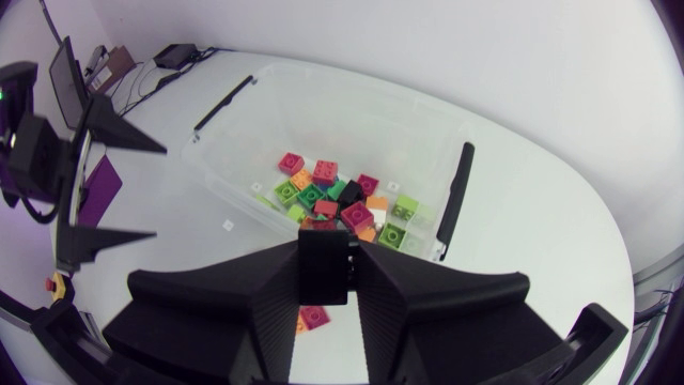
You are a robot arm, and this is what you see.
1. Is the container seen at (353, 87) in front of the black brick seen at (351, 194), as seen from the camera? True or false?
True
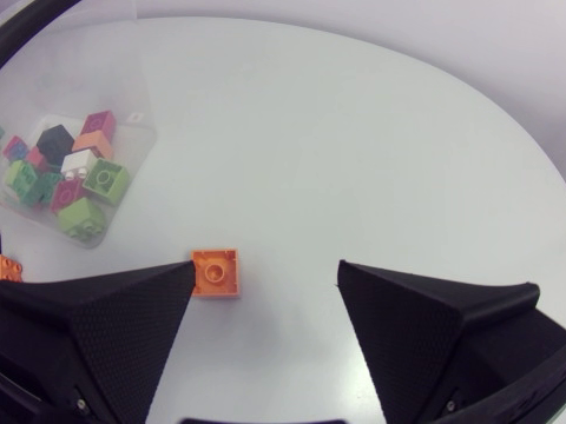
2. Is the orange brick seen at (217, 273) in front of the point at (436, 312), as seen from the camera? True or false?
False
